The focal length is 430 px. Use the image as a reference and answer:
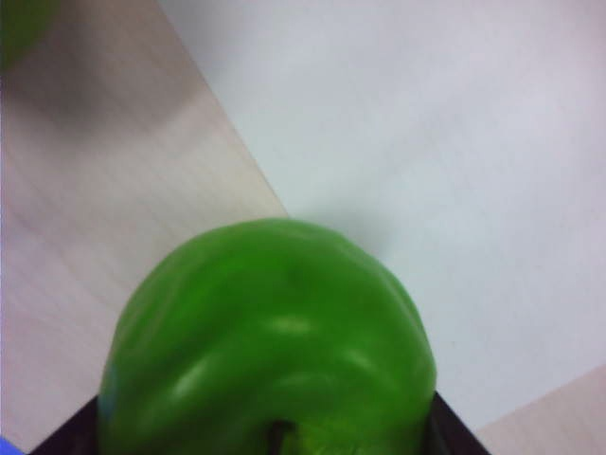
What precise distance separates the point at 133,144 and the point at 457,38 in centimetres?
10.1

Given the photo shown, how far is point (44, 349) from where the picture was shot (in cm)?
14.6

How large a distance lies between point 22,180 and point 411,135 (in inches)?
4.67

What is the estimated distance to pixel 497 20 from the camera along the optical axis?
0.417 ft

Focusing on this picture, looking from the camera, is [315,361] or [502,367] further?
[502,367]

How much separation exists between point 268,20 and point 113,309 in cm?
10.3

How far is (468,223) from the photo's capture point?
5.73 inches

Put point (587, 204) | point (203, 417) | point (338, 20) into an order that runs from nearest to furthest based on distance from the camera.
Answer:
point (203, 417) → point (338, 20) → point (587, 204)

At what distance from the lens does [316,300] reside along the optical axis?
83 mm

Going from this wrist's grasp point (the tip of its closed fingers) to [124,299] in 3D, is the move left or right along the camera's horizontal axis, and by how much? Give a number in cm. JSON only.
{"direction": "left", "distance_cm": 5.2}

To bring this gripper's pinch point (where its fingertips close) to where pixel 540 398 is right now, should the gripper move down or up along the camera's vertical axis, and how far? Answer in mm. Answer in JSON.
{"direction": "down", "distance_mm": 31}

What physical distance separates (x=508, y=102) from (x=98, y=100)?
0.404 ft

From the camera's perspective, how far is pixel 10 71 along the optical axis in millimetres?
120

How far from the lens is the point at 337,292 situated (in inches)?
3.35

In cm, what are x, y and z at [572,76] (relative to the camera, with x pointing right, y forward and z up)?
(8.2, 13.4, 4.6)

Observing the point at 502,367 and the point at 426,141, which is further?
the point at 502,367

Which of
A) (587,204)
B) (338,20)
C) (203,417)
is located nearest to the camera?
(203,417)

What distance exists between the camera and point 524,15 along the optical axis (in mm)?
127

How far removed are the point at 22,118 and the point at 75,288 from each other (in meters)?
0.054

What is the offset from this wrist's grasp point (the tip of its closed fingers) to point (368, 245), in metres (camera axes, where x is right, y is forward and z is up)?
(0.029, 0.049, 0.030)

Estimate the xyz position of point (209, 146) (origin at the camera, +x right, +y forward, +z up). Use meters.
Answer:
(-0.030, 0.131, 0.024)

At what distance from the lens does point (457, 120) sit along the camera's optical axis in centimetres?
13.5

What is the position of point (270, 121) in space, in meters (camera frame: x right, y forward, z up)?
(-0.012, 0.130, 0.031)

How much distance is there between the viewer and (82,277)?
13.9cm

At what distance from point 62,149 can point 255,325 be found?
0.293ft

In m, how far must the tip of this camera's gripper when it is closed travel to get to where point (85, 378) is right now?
0.089

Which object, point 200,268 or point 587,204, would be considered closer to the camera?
point 200,268
